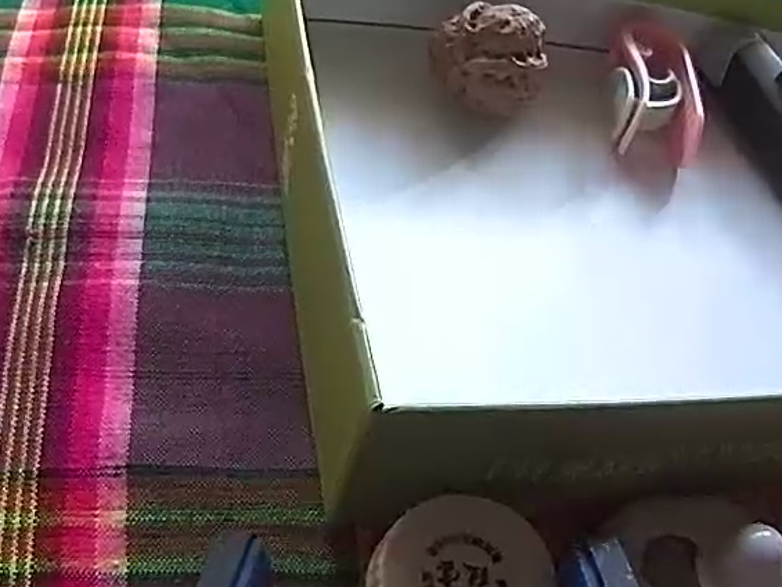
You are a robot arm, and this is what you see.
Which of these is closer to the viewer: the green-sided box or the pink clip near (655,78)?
the green-sided box
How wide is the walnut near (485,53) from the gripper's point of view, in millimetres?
28 millimeters
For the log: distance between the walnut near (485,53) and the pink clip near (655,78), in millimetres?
55 millimeters
